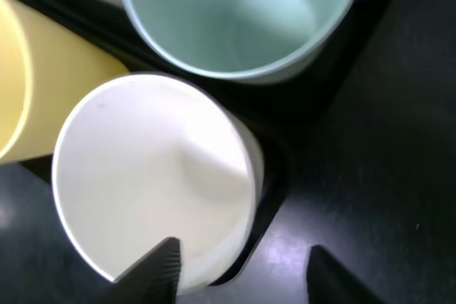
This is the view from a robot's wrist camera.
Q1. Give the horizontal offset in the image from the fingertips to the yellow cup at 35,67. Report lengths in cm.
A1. 8.8 cm to the left

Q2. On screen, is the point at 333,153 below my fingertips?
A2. no

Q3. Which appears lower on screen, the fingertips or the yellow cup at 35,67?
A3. the fingertips

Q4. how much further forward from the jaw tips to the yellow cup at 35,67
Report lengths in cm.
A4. around 4.4 cm

